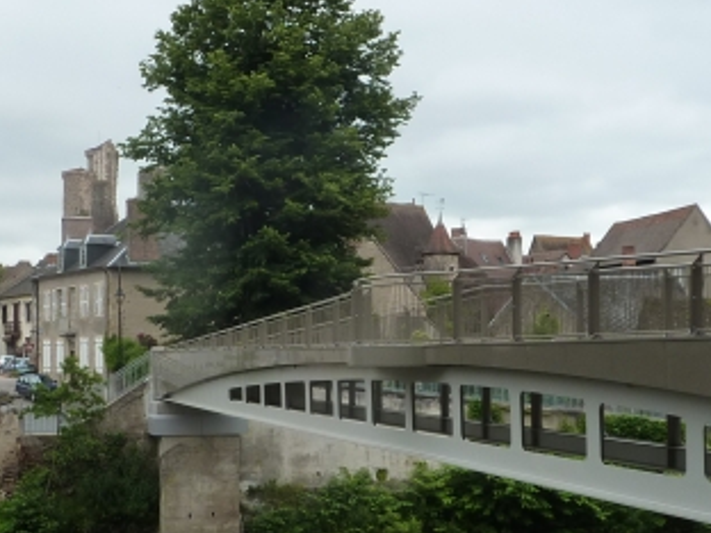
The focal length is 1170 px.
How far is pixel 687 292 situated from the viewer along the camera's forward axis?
378 inches

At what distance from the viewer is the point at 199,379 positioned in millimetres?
23550

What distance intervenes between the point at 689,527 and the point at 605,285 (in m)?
17.8

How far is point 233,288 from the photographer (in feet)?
89.0

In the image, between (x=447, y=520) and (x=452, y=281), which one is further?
(x=447, y=520)

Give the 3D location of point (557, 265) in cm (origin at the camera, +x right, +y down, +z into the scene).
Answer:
(192, 0, 1140)

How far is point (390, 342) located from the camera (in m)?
14.8

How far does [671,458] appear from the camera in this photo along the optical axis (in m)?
10.7

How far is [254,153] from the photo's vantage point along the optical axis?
27437mm

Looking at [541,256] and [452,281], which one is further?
[541,256]

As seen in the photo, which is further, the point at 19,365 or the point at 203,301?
the point at 19,365

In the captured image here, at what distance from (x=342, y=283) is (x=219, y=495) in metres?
5.77

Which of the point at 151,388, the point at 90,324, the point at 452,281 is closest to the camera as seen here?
the point at 452,281

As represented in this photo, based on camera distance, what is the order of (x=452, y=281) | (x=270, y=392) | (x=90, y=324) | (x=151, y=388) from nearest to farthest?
1. (x=452, y=281)
2. (x=270, y=392)
3. (x=151, y=388)
4. (x=90, y=324)

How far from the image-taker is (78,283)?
45.9 meters

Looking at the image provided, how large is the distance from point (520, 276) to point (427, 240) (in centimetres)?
3499

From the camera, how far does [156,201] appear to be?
2768 cm

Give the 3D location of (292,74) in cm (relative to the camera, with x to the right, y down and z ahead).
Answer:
(-148, -446, 2756)

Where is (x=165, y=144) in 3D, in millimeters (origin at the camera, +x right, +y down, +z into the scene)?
(-4673, -2975, 28726)

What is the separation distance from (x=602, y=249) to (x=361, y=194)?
70.9ft

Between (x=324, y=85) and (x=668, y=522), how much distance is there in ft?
42.1

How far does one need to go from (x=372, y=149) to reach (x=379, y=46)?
2.62 m

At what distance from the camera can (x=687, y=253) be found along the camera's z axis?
31.2 ft
